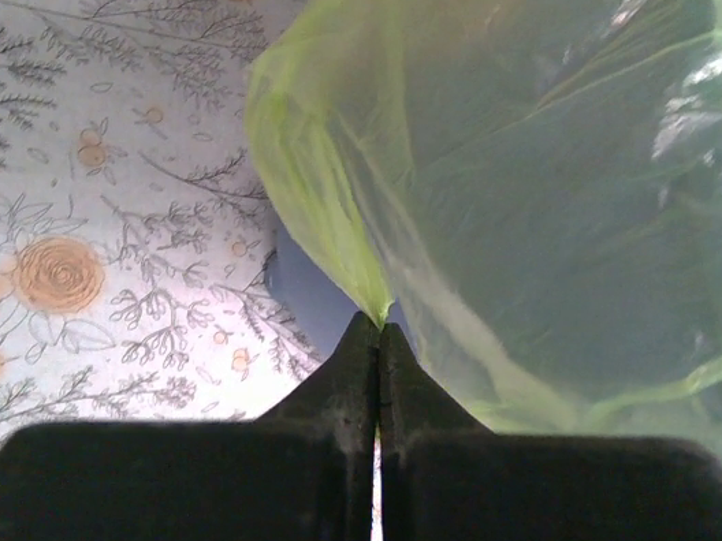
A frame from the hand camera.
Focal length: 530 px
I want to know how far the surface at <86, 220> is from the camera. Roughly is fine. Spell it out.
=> two hundred eighty-nine millimetres
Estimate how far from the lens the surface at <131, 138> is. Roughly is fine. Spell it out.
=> three hundred six millimetres
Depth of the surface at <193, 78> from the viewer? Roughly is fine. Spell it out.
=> three hundred twenty-nine millimetres
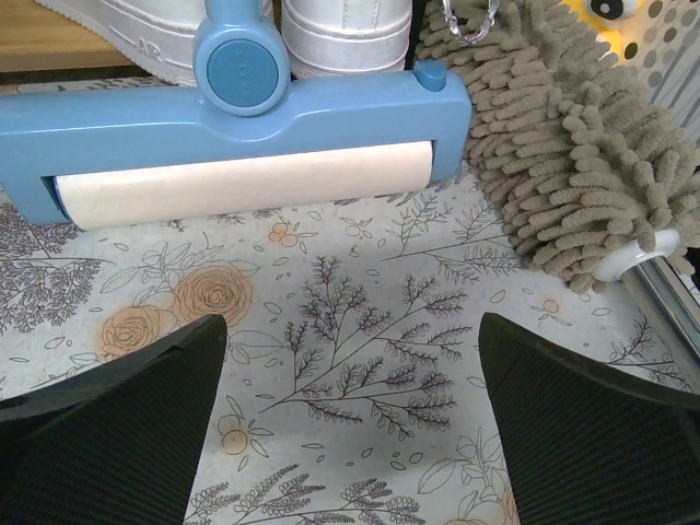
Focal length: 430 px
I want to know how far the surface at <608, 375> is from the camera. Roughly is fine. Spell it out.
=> eighty-seven millimetres
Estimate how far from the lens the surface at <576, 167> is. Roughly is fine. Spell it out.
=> two hundred one millimetres
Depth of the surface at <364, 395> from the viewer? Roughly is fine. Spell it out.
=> one hundred ninety-seven millimetres
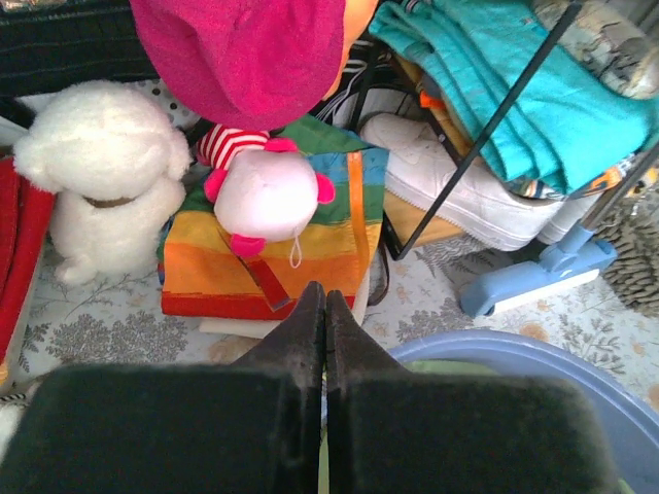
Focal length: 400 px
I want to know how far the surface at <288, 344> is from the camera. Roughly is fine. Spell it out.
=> ninety-one millimetres
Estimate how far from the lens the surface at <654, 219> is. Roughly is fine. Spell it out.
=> seven hundred nine millimetres
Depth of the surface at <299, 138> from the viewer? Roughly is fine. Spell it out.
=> five hundred thirty-seven millimetres
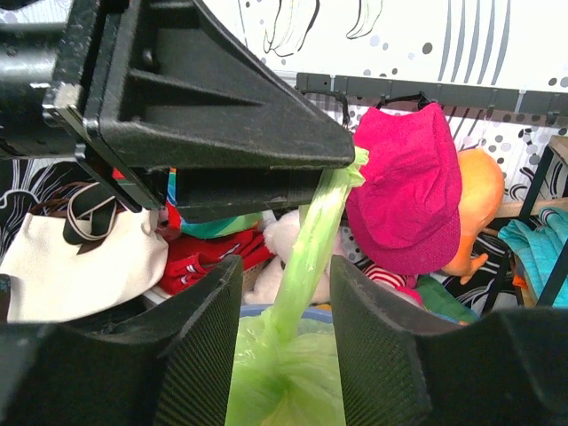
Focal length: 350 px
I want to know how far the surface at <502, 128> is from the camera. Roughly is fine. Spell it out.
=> five hundred thirteen millimetres
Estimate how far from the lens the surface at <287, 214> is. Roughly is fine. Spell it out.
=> six hundred twenty millimetres
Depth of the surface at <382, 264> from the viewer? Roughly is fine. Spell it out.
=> five hundred eighty-five millimetres
